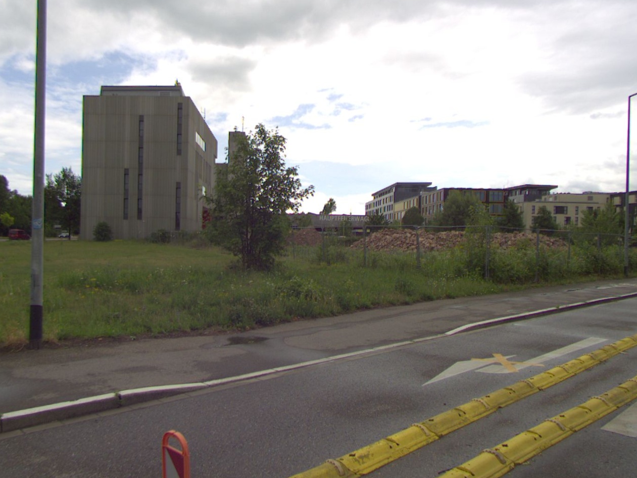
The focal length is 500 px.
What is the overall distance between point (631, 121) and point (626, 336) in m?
20.3

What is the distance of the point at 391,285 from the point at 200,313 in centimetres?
733

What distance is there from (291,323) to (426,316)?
2.85 metres

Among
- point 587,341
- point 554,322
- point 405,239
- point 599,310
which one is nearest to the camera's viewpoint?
point 587,341

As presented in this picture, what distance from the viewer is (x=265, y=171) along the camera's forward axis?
17929mm

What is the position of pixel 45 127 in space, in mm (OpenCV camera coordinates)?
(-3481, -1377, 6043)

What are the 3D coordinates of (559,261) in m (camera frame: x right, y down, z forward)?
(9.34, 0.86, 20.87)

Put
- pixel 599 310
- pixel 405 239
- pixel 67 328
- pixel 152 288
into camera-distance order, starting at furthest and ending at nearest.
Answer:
pixel 405 239 > pixel 599 310 > pixel 152 288 > pixel 67 328

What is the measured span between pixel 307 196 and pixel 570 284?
9.73m

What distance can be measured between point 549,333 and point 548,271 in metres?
11.6

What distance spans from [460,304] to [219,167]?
9792mm

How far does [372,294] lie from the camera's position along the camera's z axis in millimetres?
11716

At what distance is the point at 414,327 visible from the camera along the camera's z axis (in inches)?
361

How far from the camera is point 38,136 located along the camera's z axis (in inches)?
232

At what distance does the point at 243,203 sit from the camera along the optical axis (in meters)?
18.5

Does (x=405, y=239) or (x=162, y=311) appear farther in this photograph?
(x=405, y=239)

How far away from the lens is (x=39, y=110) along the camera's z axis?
5.90 m

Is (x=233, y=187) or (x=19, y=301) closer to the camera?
(x=19, y=301)

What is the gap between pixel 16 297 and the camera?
390 inches

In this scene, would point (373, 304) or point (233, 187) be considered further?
point (233, 187)

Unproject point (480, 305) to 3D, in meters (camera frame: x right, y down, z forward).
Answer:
(3.69, 1.48, 12.10)

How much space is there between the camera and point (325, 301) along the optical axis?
10.3 meters

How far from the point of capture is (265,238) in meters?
17.5
